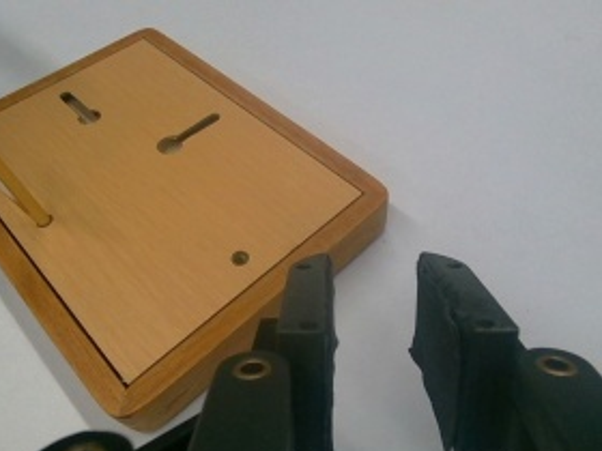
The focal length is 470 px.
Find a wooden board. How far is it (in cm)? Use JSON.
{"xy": [147, 273], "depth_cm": 16.1}
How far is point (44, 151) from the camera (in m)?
0.20
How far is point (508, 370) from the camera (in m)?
0.07
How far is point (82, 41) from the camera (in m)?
0.28
